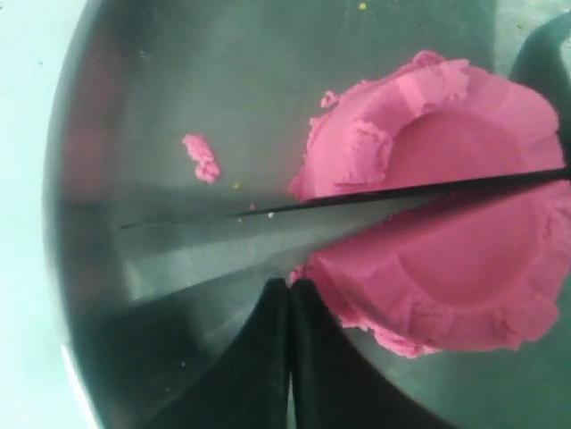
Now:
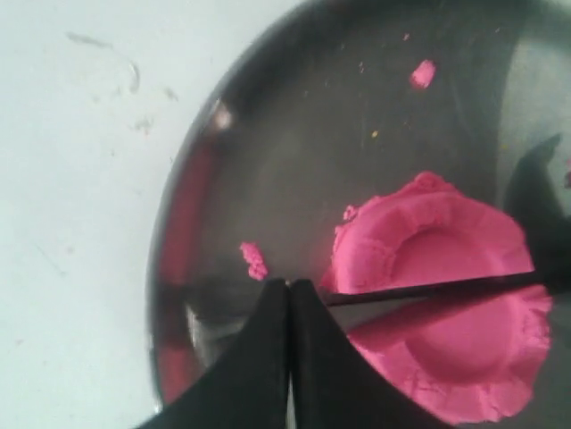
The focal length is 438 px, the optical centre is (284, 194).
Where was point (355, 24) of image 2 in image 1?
out of view
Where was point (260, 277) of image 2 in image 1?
[210, 178]
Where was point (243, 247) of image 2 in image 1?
[186, 140]
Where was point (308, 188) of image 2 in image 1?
[274, 66]
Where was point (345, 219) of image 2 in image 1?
[323, 107]
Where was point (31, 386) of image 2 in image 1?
out of view
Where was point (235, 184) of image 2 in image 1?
[175, 56]
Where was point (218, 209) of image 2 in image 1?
[151, 88]
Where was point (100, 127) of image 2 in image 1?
out of view
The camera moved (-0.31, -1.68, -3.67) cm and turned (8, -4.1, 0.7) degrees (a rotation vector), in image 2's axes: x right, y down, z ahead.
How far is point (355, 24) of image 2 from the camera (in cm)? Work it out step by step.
Same point in image 1: out of view, so can't triangulate
Estimated depth ≈ 17.9 cm
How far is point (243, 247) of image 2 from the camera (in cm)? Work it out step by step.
Same point in image 1: (186, 140)
Lens distortion: small
Corrected for the turn = (186, 140) rotated by (-8, 4.1, -0.7) degrees = (219, 203)
Disparity in y = 203 - 247 = -44 px
Pixels from centre = 203 - 194 = 9 px
Depth = (focal length · move down - pixels from centre · move ahead) / disparity = (438 · (-1.68) - 9 · (-3.67)) / (-44) = (-735.84 - (-33.03)) / (-44) = -702.81 / (-44) = 16.0 cm
